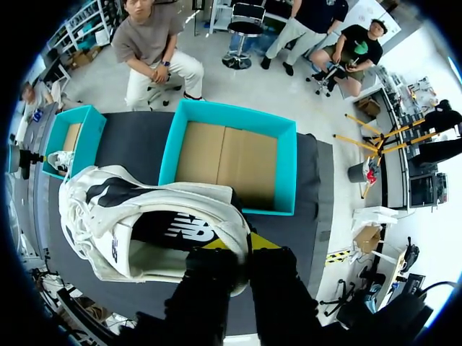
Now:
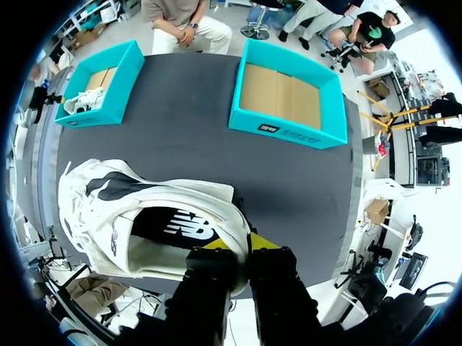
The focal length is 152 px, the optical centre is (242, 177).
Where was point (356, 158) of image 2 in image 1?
[324, 210]
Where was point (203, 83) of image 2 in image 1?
[149, 150]
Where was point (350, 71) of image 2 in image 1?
[338, 92]
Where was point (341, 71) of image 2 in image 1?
[328, 94]
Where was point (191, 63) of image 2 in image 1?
[142, 124]
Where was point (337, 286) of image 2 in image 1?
[327, 314]
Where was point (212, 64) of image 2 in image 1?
[159, 125]
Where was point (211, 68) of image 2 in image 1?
[158, 130]
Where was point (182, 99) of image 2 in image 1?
[132, 167]
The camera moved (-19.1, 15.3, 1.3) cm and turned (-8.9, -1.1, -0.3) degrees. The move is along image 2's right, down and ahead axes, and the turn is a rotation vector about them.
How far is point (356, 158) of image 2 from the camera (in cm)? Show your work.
Same point in image 1: (324, 210)
Lens distortion: too large to triangulate
Depth by eye ≈ 59.0 cm
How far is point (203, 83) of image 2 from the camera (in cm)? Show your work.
Same point in image 1: (149, 150)
Lens distortion: too large to triangulate
Depth by eye ≈ 44.3 cm
